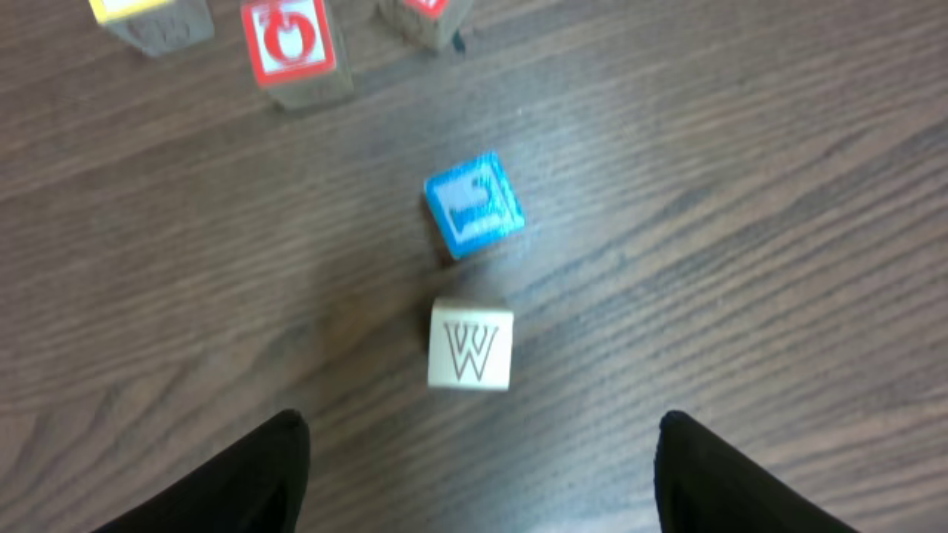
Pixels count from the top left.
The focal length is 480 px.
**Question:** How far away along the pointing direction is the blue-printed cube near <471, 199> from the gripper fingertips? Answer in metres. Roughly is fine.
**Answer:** 0.10 m

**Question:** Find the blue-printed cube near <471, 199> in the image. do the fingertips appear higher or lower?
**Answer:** lower

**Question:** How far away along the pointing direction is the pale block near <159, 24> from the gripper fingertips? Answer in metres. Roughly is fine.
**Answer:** 0.13 m

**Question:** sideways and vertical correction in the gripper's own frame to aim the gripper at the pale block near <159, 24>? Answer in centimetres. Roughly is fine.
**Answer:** left: 12 cm, then up: 8 cm

